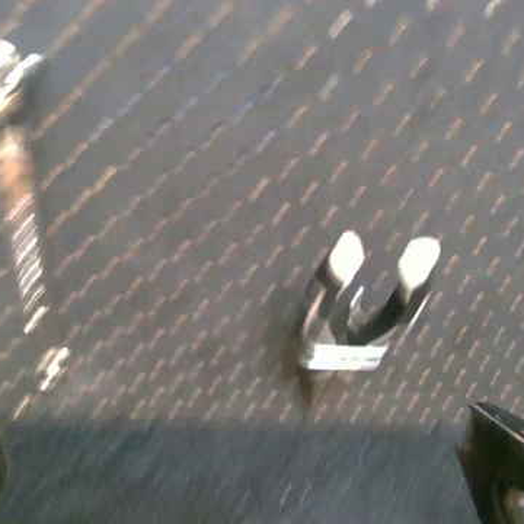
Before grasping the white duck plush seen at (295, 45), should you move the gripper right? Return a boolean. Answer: I can't see the white duck plush here.
